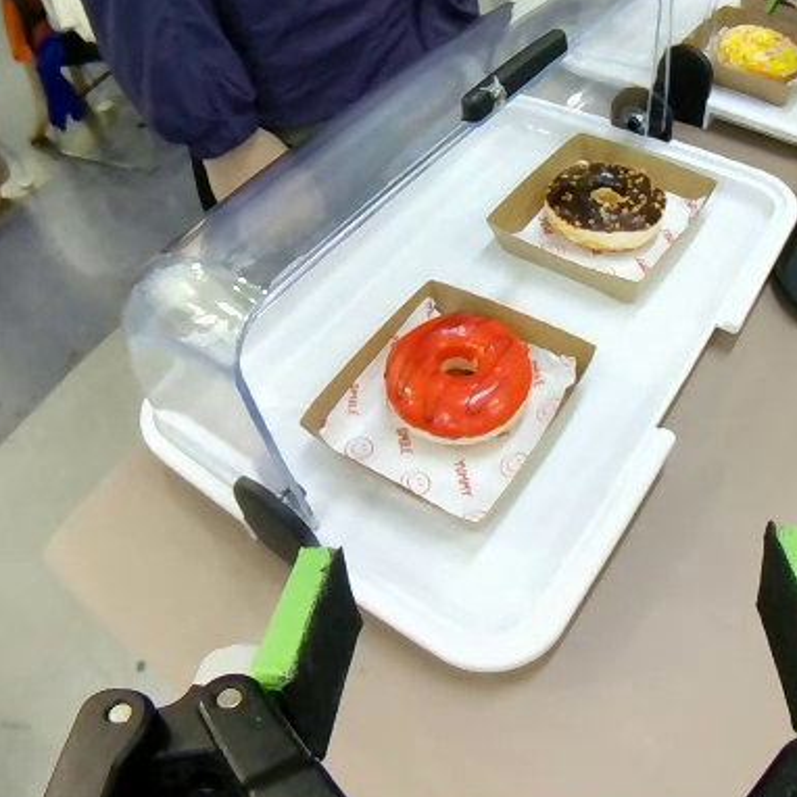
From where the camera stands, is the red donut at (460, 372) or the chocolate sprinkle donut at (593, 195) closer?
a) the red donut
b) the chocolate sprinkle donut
a

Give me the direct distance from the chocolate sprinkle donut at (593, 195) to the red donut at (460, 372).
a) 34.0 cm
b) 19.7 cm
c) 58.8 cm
b

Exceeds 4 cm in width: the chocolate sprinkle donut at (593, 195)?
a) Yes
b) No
a

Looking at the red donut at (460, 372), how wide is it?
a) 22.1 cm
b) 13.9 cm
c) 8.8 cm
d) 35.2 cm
c

